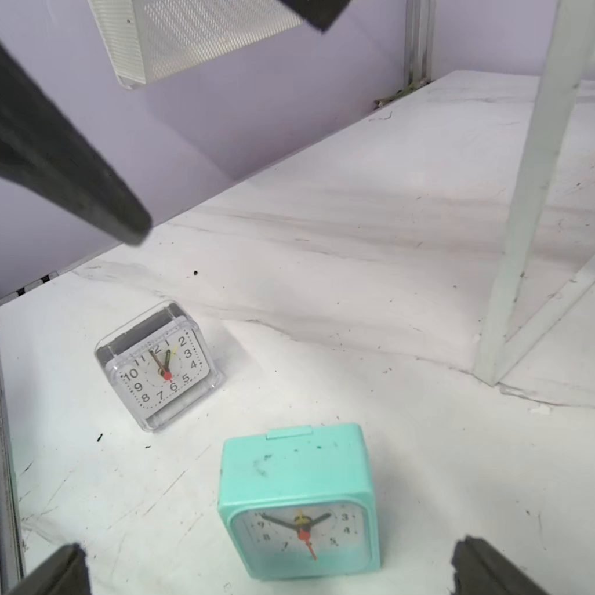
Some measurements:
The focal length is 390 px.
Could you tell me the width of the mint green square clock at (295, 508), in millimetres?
About 58 millimetres, judging by the image.
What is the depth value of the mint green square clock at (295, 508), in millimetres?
I'd say 146 millimetres.
